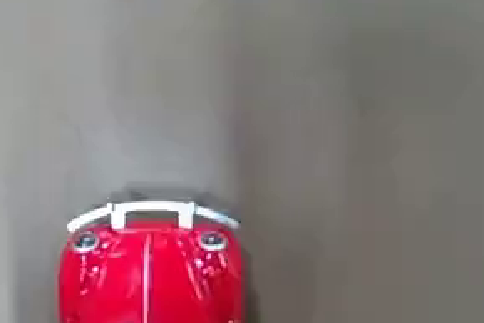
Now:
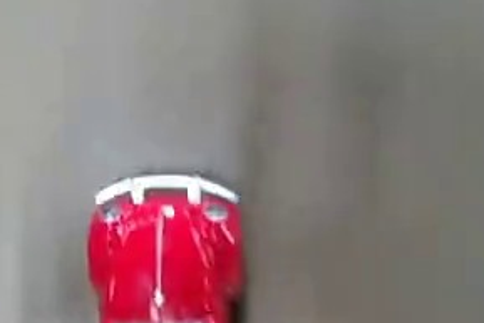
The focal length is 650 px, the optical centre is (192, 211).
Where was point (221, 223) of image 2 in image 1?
[219, 253]
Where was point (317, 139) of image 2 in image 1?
[326, 146]
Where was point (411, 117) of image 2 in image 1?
[436, 109]
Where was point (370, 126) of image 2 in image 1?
[388, 124]
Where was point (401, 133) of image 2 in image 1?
[426, 128]
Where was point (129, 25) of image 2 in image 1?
[93, 33]
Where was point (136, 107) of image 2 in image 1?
[109, 128]
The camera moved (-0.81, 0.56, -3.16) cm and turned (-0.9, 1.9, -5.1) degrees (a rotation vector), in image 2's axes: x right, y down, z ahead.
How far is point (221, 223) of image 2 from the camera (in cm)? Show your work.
In image 1: (219, 253)
Lens distortion: small
With the camera's turn undone = (219, 253) rotated by (0.9, -1.9, 5.1) degrees = (194, 244)
Parallax in x = 194 − 221 = -27 px
Pixels from centre = 194 − 192 = 2 px
Depth = (focal length × move right − pixels from centre × move ahead) ÷ parallax = (650 × (-0.81) − 2 × (-3.16)) ÷ (-27) = (-526.5 − (-6.32)) ÷ (-27) = -520.18 ÷ (-27) = 19.3 cm
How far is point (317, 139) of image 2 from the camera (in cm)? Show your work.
In image 1: (326, 146)
Lens distortion: small
With the camera's turn undone = (326, 146) rotated by (0.9, -1.9, 5.1) degrees = (310, 147)
Parallax in y = 147 − 139 = 8 px, too small to triangulate
Depth by eye ≈ 20.1 cm
